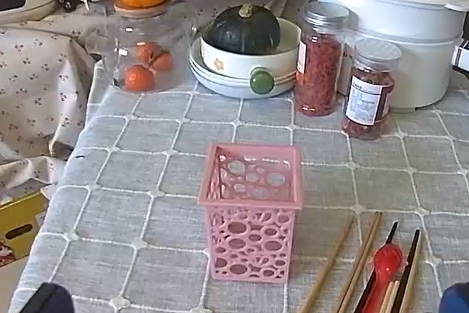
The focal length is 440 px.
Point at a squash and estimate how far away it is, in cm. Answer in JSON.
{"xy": [247, 27], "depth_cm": 58.5}
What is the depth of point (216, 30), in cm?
59.7
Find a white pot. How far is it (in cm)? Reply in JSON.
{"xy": [413, 5], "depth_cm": 48.4}
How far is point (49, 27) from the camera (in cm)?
63.0
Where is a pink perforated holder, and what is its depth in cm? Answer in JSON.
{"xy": [259, 203], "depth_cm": 31.9}
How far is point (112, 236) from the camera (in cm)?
41.4
